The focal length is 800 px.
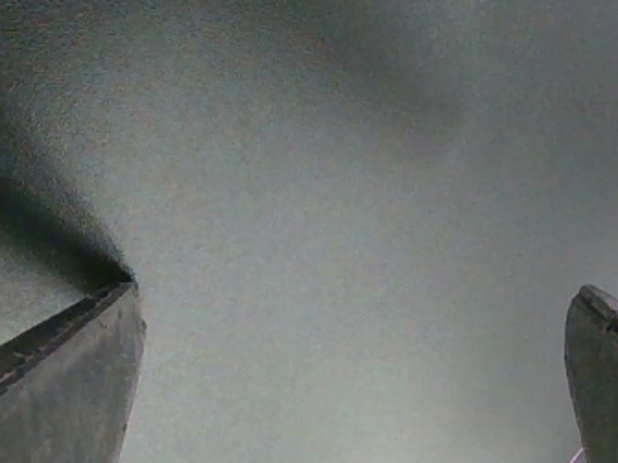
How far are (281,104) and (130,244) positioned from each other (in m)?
0.038

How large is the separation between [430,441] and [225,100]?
156mm

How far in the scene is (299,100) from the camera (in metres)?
0.138

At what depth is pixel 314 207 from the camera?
0.518ft

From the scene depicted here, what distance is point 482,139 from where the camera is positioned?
0.537 feet

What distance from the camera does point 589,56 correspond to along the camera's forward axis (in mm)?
159

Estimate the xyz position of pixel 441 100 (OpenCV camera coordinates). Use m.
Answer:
(0.026, -0.025, 0.152)

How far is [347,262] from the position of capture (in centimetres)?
17.4

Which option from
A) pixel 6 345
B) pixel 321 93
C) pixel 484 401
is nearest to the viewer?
pixel 6 345

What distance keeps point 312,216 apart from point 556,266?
8.5 centimetres

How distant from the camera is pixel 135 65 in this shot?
121 mm

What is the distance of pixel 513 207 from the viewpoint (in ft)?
0.607

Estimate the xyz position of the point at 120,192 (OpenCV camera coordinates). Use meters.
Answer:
(-0.032, -0.007, 0.137)

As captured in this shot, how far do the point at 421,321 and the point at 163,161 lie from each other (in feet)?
0.303

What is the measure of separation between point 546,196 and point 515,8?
0.190 ft

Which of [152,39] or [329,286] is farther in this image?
[329,286]

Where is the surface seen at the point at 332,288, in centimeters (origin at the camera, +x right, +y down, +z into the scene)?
(0.6, 1.3, 17.9)

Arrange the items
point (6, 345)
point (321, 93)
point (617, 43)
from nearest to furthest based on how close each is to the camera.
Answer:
point (6, 345) → point (321, 93) → point (617, 43)

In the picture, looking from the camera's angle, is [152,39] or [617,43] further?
[617,43]

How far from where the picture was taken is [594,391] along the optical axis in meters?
0.128

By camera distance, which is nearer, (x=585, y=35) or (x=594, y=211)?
(x=585, y=35)

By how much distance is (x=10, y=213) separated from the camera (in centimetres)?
13.1

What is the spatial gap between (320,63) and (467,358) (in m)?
0.120
